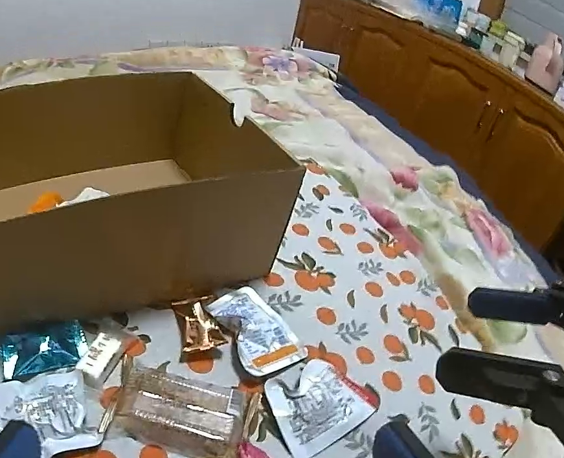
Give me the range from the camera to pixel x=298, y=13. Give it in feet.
6.4
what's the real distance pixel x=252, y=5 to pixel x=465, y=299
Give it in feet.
6.0
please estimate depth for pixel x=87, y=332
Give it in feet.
0.9
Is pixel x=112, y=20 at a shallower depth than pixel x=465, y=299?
No
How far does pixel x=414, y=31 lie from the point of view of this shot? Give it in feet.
4.6
